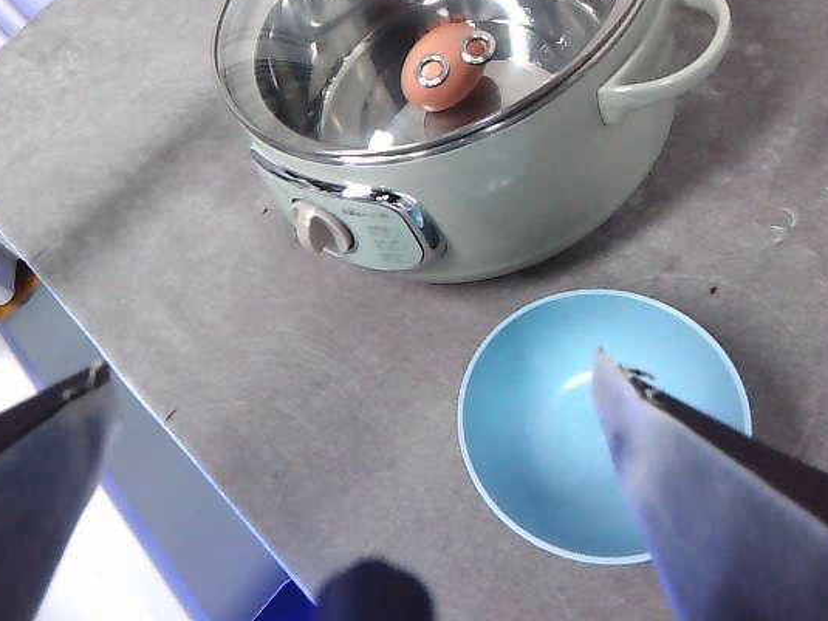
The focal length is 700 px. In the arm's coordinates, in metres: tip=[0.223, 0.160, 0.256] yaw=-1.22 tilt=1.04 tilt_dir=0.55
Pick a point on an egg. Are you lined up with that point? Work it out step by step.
Egg: at (443, 67)
Going straight down, the gripper lands at: (525, 609)
Error right in the image ≈ 0.007 m (measured parallel to the ground, though from here the point appears left of the landing spot)
Error up in the image ≈ 0.211 m
Image right, in the arm's axes = (cos(yaw), sin(yaw)) = (cos(-1.22), sin(-1.22)) = (0.344, -0.939)
Image up, in the arm's axes = (-sin(yaw), cos(yaw)) = (0.939, 0.344)
Move = error right × image right + error up × image up = 0.007 × (0.344, -0.939) + 0.211 × (0.939, 0.344) = (0.201, 0.066) m
New position = tip + move = (0.223, 0.160) + (0.201, 0.066) = (0.424, 0.226) m
Distance to move = √(0.201² + 0.066²) = 0.212 m
Lined up (within 0.02 m)? 0.212 ≥ 0.02, so no
